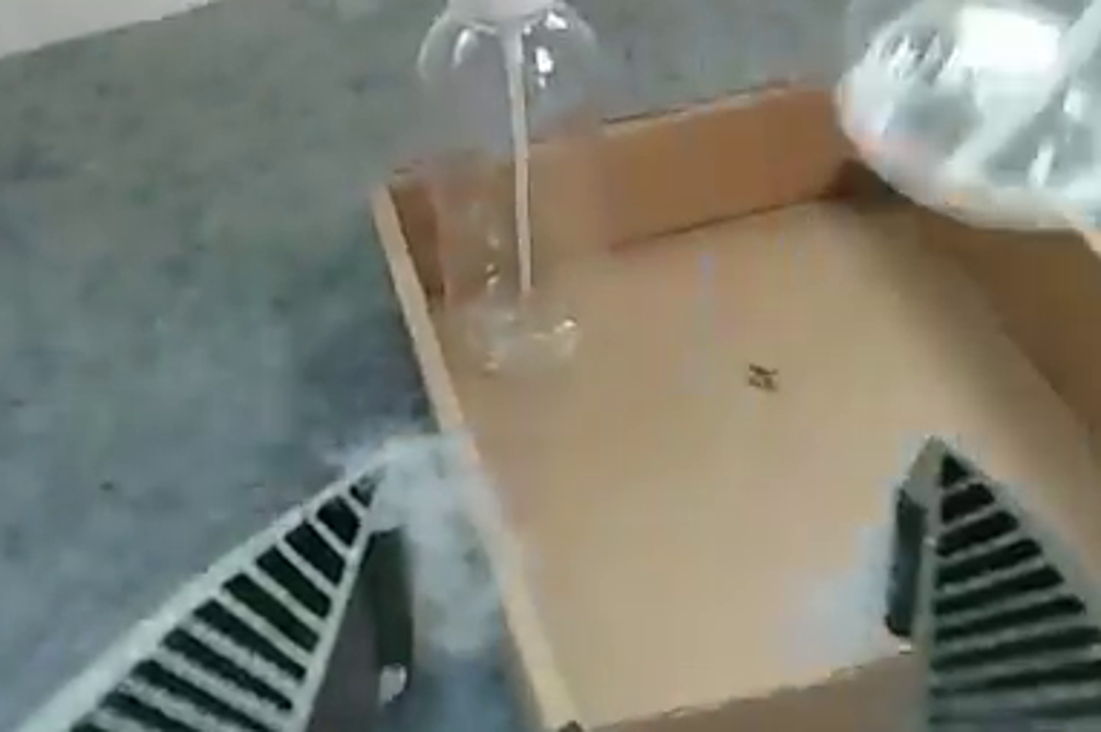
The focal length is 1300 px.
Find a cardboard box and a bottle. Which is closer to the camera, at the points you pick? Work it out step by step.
Cardboard box: pixel (788, 324), depth ≈ 33.0 cm
Bottle: pixel (514, 79), depth ≈ 26.7 cm
Depths: 26.7 < 33.0
Closer to the camera: bottle
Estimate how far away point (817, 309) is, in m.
0.332
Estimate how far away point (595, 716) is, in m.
0.259
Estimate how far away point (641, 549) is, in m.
0.286
